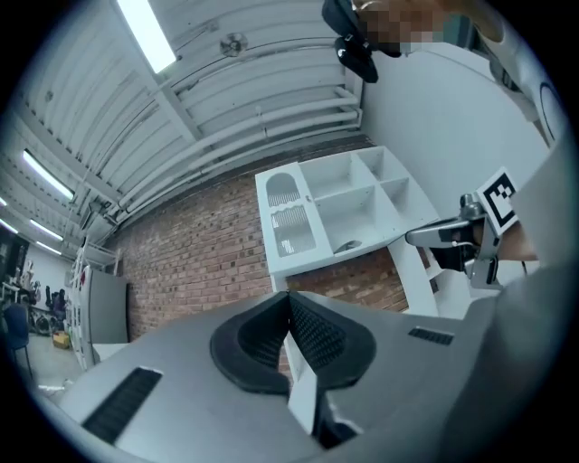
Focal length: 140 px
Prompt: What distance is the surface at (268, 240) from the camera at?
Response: roughly 67.0 cm

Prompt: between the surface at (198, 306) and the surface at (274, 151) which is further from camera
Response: the surface at (274, 151)

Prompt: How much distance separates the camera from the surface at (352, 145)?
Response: roughly 133.5 cm

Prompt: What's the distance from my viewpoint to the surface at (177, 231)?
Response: roughly 124.9 cm

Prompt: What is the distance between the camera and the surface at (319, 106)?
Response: roughly 100.7 cm

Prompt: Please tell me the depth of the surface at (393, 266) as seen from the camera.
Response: roughly 78.2 cm

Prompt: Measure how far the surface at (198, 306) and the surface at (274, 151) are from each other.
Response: roughly 170.8 cm

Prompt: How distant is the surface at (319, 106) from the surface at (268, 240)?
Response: roughly 130.6 cm

